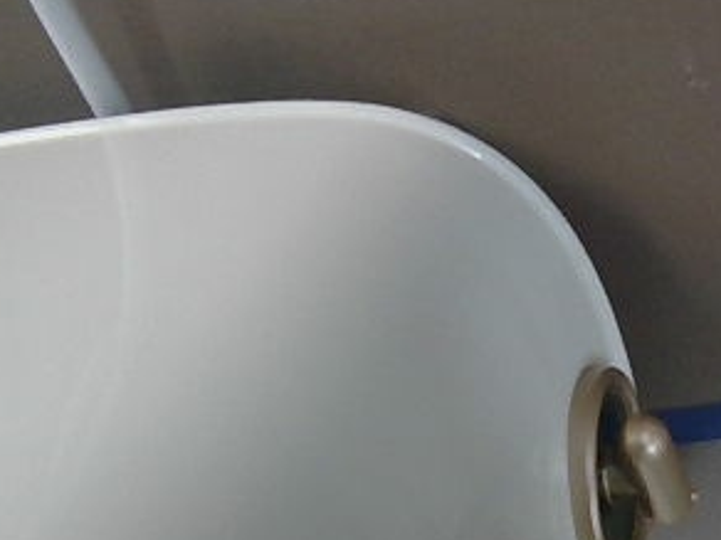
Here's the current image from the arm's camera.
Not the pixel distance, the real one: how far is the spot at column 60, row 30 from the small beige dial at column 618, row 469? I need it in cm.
around 13.6 cm
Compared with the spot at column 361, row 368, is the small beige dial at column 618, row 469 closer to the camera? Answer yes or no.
no
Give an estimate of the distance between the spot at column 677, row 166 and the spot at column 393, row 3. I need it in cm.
around 6.0 cm
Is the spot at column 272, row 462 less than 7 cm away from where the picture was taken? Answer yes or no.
no
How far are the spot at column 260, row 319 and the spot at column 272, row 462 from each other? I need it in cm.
around 2.4 cm
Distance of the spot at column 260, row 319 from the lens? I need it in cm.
around 16.5 cm
